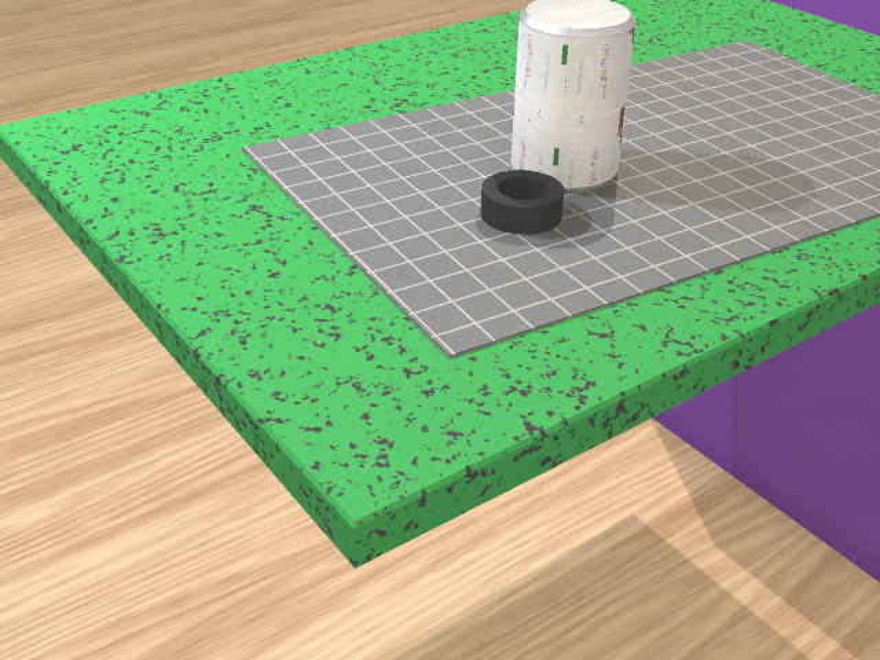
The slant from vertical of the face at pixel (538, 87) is 0°.
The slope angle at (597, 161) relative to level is 90°.
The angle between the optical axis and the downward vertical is 56°.
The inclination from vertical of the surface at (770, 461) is 0°.
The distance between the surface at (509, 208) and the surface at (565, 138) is 71 millimetres.
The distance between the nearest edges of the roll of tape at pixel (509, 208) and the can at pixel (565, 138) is 13 millimetres.
